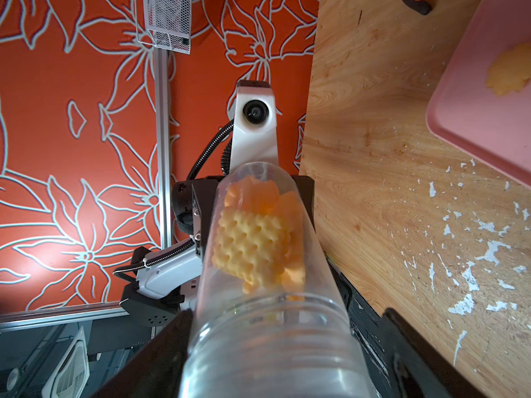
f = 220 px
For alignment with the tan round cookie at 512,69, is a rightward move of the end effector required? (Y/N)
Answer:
Y
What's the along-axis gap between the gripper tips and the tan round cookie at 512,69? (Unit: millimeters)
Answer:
184
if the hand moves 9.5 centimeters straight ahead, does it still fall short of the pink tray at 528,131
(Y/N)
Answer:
Y
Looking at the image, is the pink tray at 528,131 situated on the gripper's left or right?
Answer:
right
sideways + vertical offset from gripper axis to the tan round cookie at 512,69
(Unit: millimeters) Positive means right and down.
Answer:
218, -92
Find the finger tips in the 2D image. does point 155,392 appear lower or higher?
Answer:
lower
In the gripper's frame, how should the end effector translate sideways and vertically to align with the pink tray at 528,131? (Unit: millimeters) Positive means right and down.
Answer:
232, -42
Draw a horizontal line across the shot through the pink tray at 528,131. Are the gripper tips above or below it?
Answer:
below
